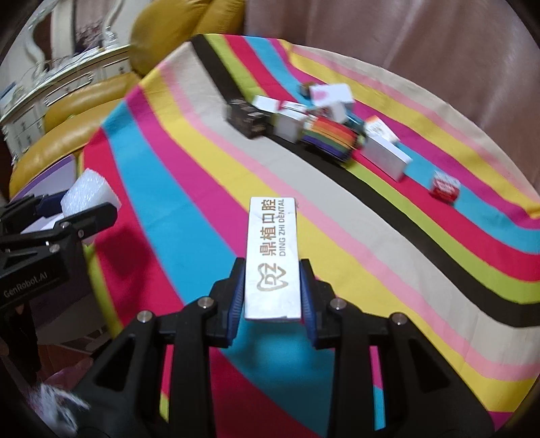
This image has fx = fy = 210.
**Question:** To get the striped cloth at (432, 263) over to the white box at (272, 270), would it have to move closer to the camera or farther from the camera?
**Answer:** Closer.

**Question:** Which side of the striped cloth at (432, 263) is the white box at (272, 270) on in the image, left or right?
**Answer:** Left.

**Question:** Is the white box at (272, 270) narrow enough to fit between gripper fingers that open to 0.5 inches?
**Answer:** No.

